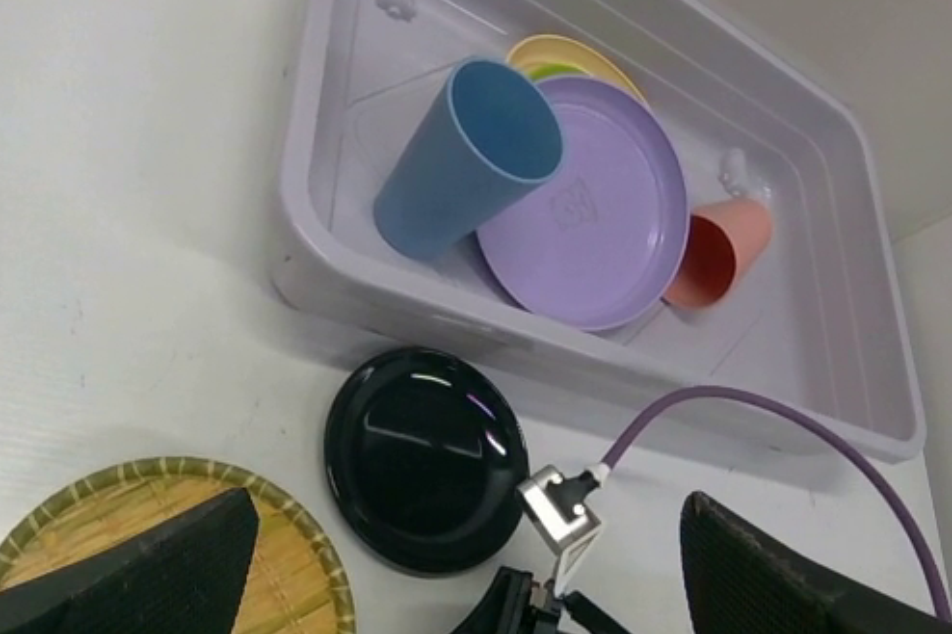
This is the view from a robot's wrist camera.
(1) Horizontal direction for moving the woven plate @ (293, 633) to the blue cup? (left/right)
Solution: right
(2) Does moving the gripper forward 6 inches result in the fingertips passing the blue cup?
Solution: No.
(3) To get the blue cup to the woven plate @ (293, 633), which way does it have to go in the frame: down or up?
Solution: down
